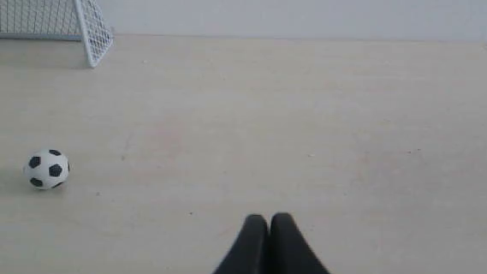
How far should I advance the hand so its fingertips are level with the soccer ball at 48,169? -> 8.9 in
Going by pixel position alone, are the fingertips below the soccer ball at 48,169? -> yes
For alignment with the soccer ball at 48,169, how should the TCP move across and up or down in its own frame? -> 7.4 in to the left and 3.3 in down
